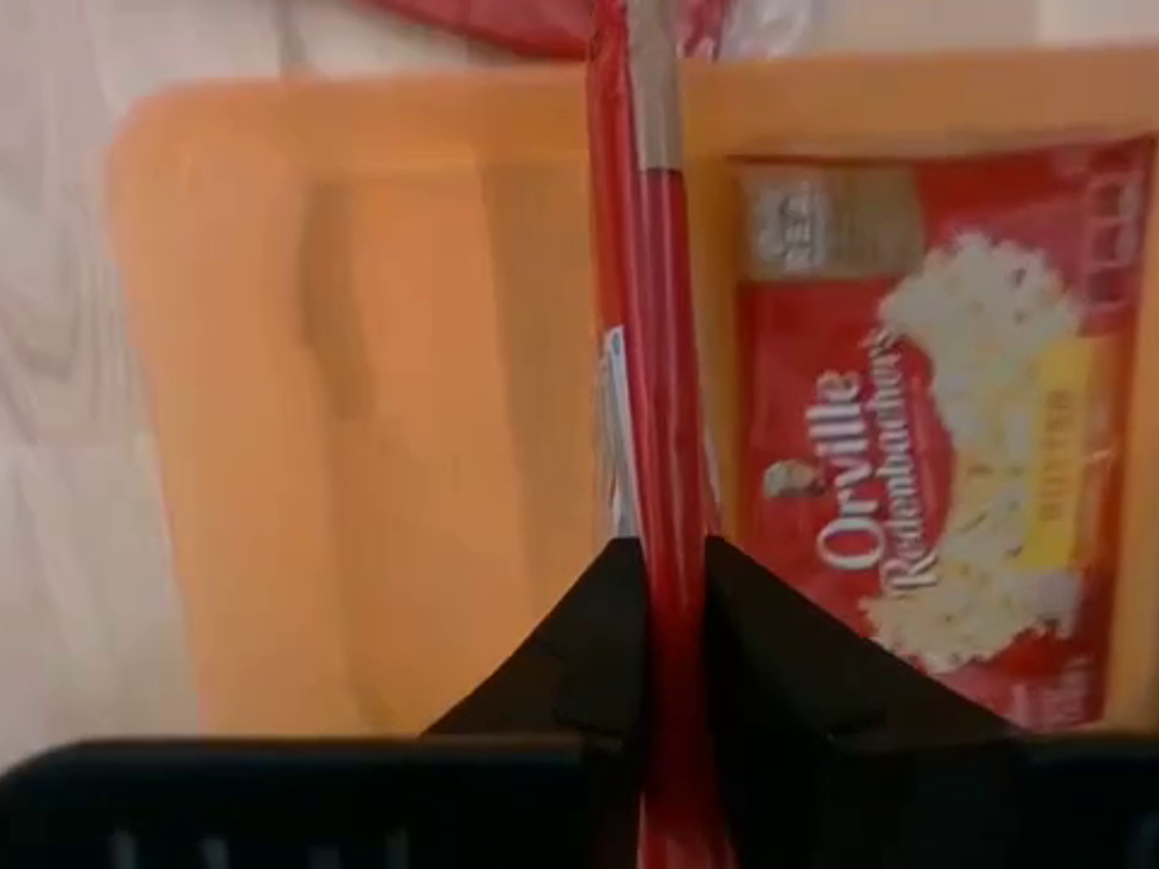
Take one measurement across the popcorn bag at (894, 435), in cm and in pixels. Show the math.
Physical size ≈ 10.5 cm
Endpoints: (742, 438), (1124, 431)
Apparent size = √((1124 − 742)² + (438 − 431)²) = 382 px
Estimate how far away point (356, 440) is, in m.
0.21
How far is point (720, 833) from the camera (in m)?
0.09
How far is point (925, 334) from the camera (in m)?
0.20
